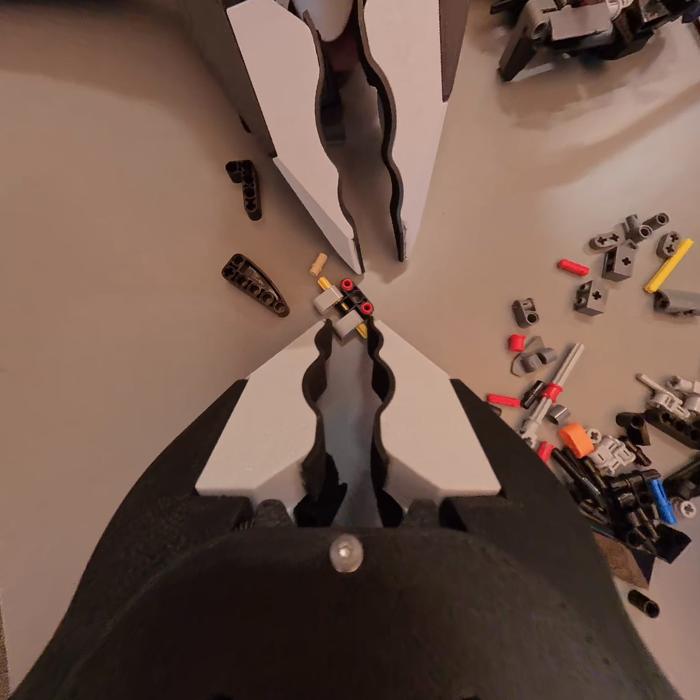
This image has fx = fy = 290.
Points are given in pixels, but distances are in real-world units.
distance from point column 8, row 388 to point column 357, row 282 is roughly 18 cm
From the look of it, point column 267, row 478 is 6 cm from the camera.
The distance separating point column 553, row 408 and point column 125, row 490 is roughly 22 cm.
